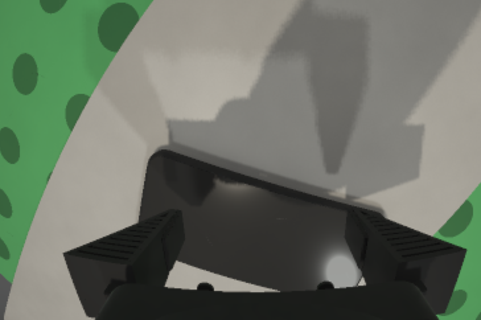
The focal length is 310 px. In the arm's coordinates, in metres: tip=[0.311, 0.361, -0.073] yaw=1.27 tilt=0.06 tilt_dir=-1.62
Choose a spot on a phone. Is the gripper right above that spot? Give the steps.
Phone: pixel (251, 225)
Spot straight below the gripper: (266, 207)
Gap right in the picture ~ -0.009 m
Gap up in the picture ~ -0.011 m
Picture right, in the arm's axes = (cos(yaw), sin(yaw)) = (cos(1.27), sin(1.27)) = (0.296, 0.955)
Picture up, in the arm's axes = (-sin(yaw), cos(yaw)) = (-0.955, 0.296)
Move = gap right * picture right + gap up * picture up = -0.009 * (0.296, 0.955) + (-0.011) * (-0.955, 0.296) = (0.008, -0.012) m
Goal = tip + move = (0.311, 0.361) + (0.008, -0.012) = (0.319, 0.349) m
Distance to move = sqrt(0.008**2 + (-0.012)**2) = 0.014 m
Lined up (within 0.02 m)? 0.014 < 0.02, so yes
